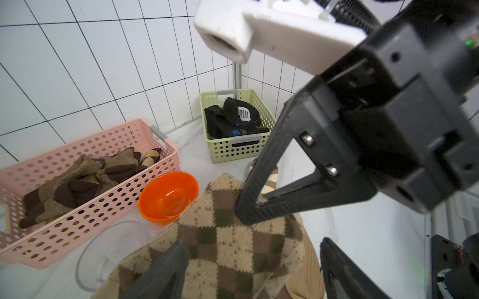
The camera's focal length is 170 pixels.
From the tips of the fingers, how far forward along the approach axis is the pink basket at 75,227? Use a full sentence.
Looking down the gripper's axis, the fingertips are behind the pink basket at 75,227 by 14.2 centimetres.
Where does the pink basket at 75,227 sit laterally compared with the fingertips? Use a full sentence.
The sideways correction needed to align the end effector with the pink basket at 75,227 is 30.1 centimetres to the left.
how far forward must the claw go to be level with the orange bowl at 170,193
Use a full sentence.
The axial distance from the jaws to the orange bowl is 22.8 centimetres.
How far is the green basket at 227,150 beyond where the jaws currently end, along the gripper axis? Use a full sentence.
Along the gripper's pointing direction, the green basket at 227,150 lies ahead of the fingertips by 34.8 centimetres.
